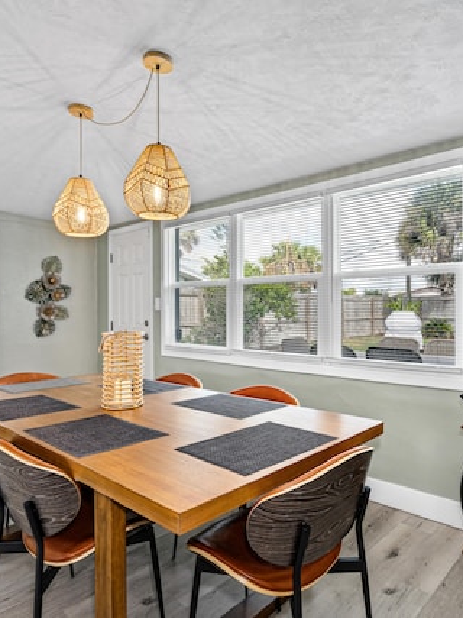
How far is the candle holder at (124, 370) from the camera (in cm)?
201.0
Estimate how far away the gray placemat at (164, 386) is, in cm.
260.5
